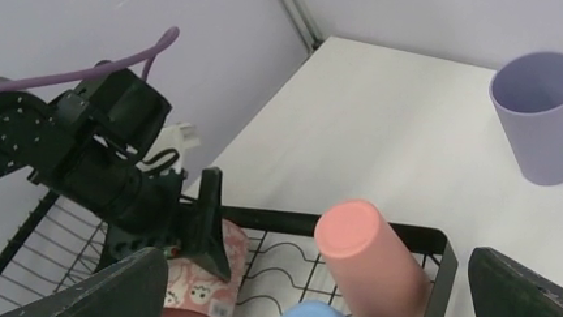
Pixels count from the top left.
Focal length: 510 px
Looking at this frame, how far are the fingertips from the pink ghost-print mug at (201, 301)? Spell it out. forty-one centimetres
